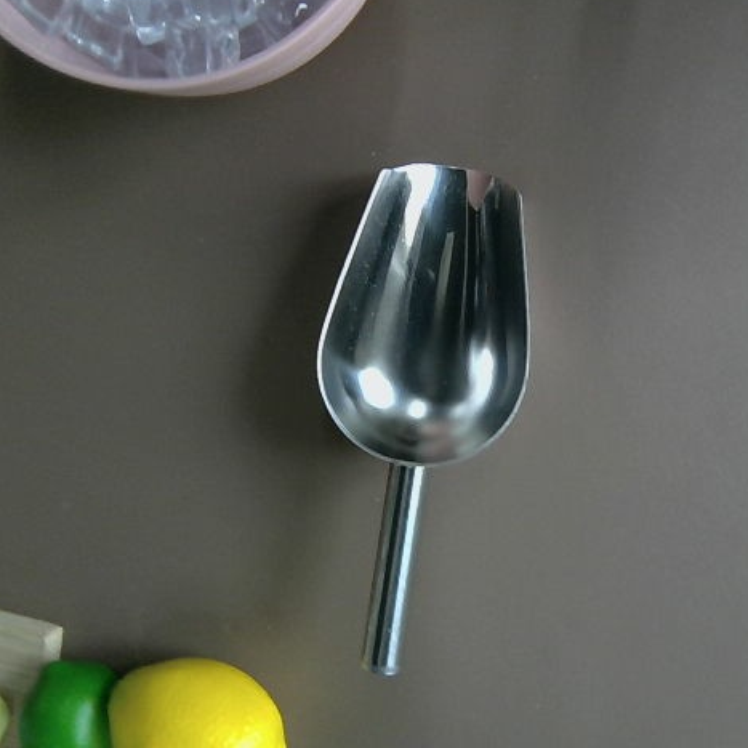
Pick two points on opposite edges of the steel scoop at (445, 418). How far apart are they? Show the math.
True size: about 8.2 cm
Edge pixels: (333, 418), (511, 418)
Size in the image = 511 - 333 = 178 px
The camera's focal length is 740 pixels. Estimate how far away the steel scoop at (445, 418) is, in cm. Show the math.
Depth = focal length * true size / size in the image = 740 * 8.2 / 178 = 34.1 cm
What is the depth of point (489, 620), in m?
0.394
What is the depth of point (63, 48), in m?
0.307
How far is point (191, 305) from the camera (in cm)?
38.9
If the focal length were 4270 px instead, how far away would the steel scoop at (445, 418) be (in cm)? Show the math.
Depth = focal length * true size / size in the image = 4270 * 8.2 / 178 = 196.7 cm
